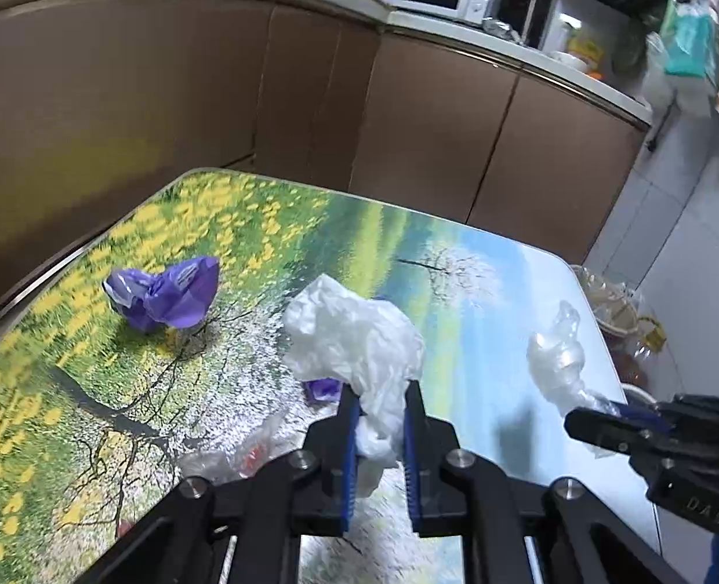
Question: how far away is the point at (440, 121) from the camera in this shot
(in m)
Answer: About 1.022 m

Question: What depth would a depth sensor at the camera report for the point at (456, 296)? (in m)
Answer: About 0.349 m

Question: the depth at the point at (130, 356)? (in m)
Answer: About 0.225 m

